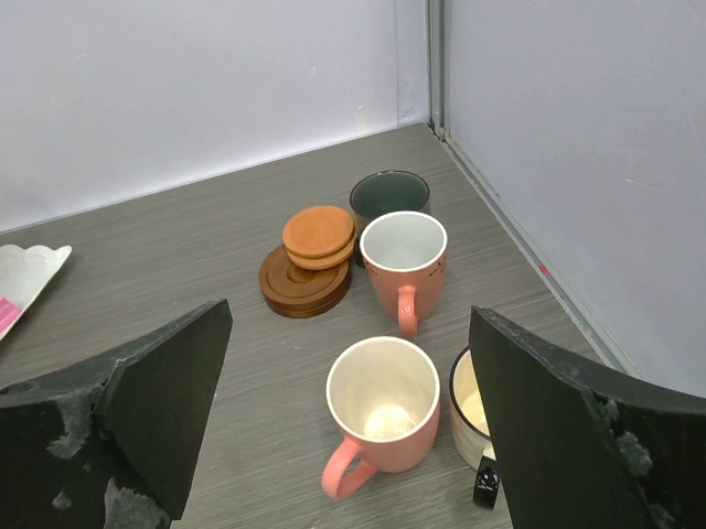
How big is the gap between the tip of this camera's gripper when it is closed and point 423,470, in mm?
270

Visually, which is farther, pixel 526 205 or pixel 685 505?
pixel 526 205

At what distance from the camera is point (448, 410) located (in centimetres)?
39.2

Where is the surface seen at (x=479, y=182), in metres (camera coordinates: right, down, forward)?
(0.188, -0.123, 0.650)

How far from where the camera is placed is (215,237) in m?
0.613

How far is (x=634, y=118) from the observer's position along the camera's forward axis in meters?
0.354

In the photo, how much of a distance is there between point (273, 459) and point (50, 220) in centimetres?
59.3

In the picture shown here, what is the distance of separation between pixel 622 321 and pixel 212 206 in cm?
56.1

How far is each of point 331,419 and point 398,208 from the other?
248mm

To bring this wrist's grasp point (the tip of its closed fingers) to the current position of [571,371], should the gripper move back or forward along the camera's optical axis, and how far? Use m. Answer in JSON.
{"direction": "back", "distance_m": 0.062}

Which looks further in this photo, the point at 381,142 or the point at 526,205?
the point at 381,142

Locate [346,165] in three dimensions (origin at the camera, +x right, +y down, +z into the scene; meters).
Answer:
(-0.012, -0.157, 0.690)

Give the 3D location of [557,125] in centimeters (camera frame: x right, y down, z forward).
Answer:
(21.6, -14.8, 45.7)

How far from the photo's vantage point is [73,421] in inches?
2.67

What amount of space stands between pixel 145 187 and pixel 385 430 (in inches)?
23.45

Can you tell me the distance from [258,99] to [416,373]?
1.737 ft

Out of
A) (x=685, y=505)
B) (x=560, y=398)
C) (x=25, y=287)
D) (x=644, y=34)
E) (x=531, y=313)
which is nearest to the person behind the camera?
(x=685, y=505)

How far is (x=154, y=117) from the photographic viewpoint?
0.665 meters

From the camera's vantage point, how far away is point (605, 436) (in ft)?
0.226

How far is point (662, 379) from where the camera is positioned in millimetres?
393

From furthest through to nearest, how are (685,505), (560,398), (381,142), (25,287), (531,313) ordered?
(381,142)
(25,287)
(531,313)
(560,398)
(685,505)

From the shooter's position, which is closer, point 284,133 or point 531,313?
point 531,313

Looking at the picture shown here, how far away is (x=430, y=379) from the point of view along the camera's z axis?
32.5 centimetres

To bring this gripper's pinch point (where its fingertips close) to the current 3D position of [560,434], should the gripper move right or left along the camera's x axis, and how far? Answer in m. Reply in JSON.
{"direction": "right", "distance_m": 0.043}

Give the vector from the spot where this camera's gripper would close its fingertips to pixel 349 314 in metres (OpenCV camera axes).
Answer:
(-0.003, 0.039, 0.337)

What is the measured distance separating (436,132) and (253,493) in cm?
63.8

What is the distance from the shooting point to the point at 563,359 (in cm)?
9.5
